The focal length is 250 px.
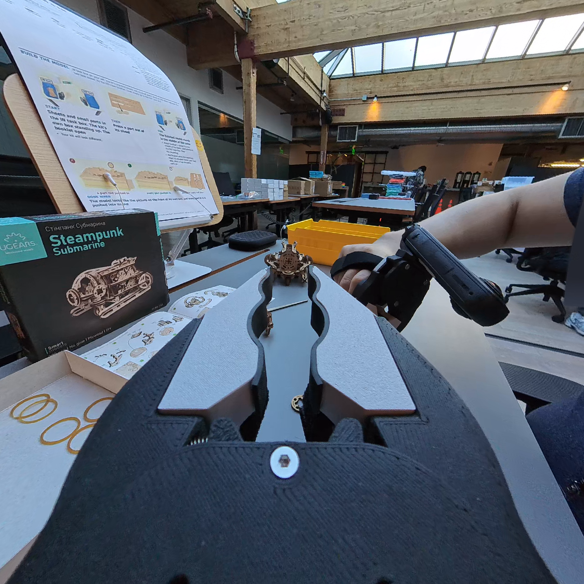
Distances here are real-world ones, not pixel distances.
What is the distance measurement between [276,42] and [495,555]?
5469 mm

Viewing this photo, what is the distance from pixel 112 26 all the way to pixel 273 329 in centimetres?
530.6

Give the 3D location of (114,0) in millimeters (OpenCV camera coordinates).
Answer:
(-2387, -3931, 3300)

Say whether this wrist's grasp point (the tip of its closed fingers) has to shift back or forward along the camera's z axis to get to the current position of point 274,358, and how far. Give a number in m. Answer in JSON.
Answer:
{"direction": "forward", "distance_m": 0.188}

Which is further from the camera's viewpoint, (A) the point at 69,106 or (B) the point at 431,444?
(A) the point at 69,106

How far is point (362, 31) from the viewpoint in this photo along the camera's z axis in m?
3.40

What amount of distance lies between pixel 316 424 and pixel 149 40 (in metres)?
5.84

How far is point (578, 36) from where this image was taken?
4.46m

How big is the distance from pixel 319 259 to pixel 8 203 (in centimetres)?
109.8

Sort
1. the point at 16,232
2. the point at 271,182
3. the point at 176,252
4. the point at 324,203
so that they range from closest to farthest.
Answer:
the point at 16,232 < the point at 176,252 < the point at 324,203 < the point at 271,182

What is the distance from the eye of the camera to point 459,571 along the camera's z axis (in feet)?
0.12

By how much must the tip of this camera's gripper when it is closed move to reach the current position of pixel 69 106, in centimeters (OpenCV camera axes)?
(-33.2, -26.3, 21.4)

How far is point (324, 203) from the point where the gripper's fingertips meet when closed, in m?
1.98

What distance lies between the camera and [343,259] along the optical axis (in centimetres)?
31.0

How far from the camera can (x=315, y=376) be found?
7.3cm

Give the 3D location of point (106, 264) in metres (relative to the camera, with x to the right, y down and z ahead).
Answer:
(-0.259, -0.039, 0.342)

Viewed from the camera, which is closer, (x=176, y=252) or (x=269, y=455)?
(x=269, y=455)

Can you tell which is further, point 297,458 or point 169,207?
point 169,207

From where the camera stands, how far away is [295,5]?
3.58 m

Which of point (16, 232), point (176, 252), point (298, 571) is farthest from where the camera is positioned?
point (176, 252)

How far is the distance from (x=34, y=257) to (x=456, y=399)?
0.39 metres

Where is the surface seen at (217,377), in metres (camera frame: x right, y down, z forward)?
(-0.022, 0.025, 0.072)

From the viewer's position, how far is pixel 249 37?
3.94 m

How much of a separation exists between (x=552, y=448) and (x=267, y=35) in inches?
218.44

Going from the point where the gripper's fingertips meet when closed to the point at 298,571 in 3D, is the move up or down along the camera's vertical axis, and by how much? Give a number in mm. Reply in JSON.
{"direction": "down", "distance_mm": 57}

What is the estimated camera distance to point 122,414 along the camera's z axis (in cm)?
6.3

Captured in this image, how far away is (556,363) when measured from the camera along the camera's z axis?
155.1 cm
